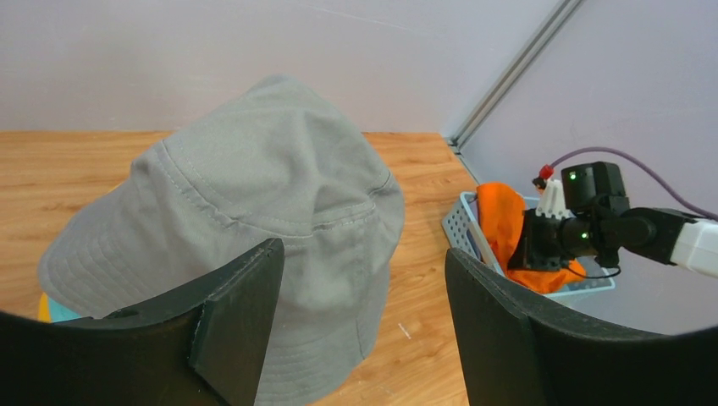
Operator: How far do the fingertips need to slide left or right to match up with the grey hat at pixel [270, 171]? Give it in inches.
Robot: 1.8 left
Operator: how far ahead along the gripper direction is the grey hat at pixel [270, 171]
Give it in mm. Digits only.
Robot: 46
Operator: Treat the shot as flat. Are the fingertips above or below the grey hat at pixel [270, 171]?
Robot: below
